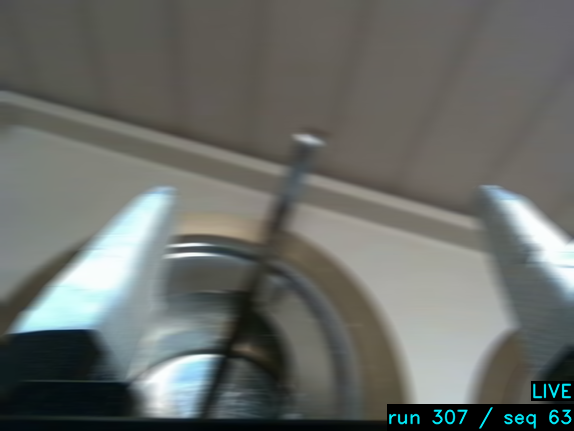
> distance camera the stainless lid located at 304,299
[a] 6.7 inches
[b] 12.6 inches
[b] 12.6 inches
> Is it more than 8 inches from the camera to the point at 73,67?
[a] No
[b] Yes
[b] Yes
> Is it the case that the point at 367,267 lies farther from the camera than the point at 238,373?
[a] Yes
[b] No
[a] Yes
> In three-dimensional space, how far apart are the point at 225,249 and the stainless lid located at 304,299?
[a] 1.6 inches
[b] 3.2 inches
[b] 3.2 inches
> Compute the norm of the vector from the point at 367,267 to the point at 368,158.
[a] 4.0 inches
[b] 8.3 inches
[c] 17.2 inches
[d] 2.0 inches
[a] 4.0 inches
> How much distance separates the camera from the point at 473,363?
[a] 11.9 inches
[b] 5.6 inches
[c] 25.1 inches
[a] 11.9 inches
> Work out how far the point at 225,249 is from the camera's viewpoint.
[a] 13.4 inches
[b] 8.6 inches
[a] 13.4 inches
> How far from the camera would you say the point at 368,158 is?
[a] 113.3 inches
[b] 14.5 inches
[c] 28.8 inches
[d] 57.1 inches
[b] 14.5 inches
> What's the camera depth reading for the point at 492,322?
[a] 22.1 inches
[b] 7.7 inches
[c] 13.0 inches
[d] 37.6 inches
[c] 13.0 inches
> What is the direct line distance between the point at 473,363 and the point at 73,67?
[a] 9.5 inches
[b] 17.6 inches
[b] 17.6 inches
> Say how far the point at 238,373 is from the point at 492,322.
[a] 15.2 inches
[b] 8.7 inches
[b] 8.7 inches
